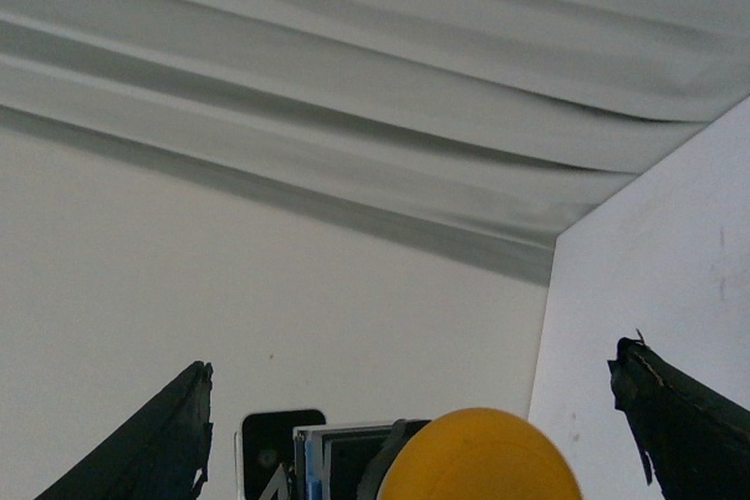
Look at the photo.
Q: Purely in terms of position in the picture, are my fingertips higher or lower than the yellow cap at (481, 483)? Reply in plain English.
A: The fingertips are higher in the picture.
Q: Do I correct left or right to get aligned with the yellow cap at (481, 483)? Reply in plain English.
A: The side of the gripper that the yellow cap at (481, 483) is on is the right.
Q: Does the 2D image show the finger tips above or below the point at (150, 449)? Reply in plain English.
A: In the 2D image, the finger tips are above the point at (150, 449).
